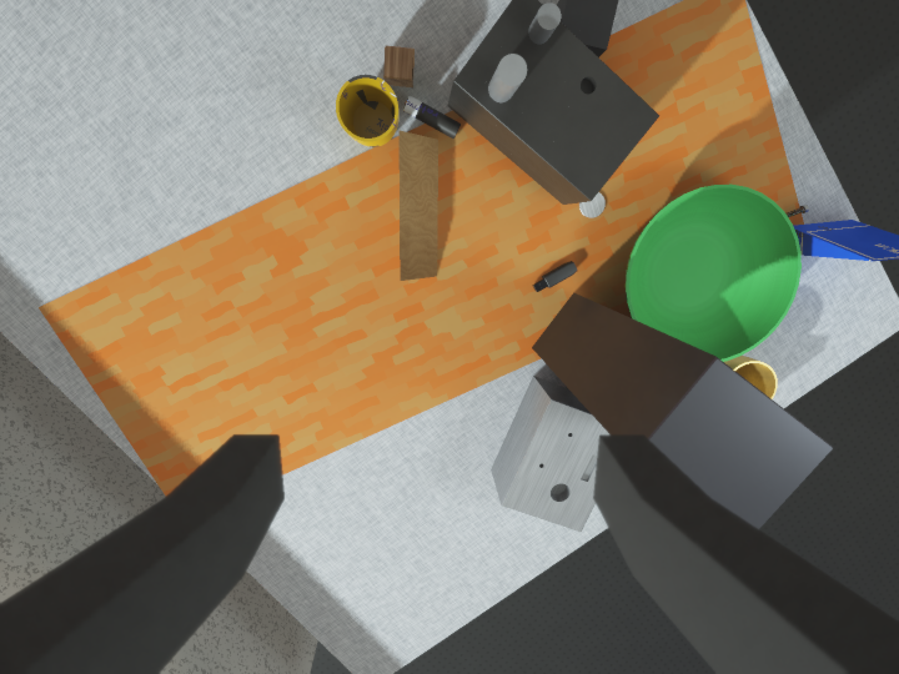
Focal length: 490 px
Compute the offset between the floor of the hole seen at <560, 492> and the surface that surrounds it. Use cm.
1.3

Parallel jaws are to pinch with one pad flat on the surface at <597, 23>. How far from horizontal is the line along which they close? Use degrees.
90

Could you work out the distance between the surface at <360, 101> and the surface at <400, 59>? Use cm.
4.8

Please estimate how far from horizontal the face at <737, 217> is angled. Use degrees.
43

